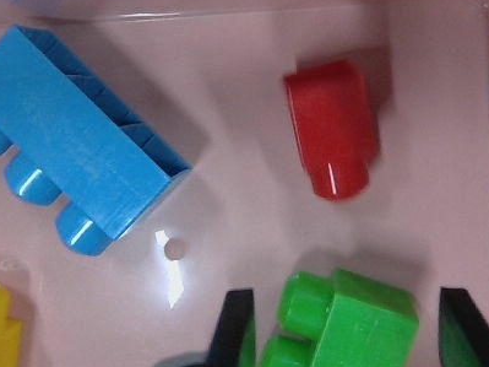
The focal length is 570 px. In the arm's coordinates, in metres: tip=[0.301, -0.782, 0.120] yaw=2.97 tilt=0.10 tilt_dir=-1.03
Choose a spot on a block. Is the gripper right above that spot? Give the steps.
Block: at (354, 323)
Spot straight below the gripper: (346, 232)
Error right in the image ≈ 0.003 m
Error up in the image ≈ -0.032 m
Image right, in the arm's axes = (cos(yaw), sin(yaw)) = (cos(2.97), sin(2.97)) = (-0.985, 0.171)
Image up, in the arm's axes = (-sin(yaw), cos(yaw)) = (-0.171, -0.985)
Move = error right × image right + error up × image up = 0.003 × (-0.985, 0.171) + (-0.032) × (-0.171, -0.985) = (0.003, 0.032) m
Target = tip + move = (0.301, -0.782) + (0.003, 0.032) = (0.304, -0.750) m
Length of the move = √(0.003² + 0.032²) = 0.032 m
Lined up (within 0.02 m)? 0.032 ≥ 0.02, so no
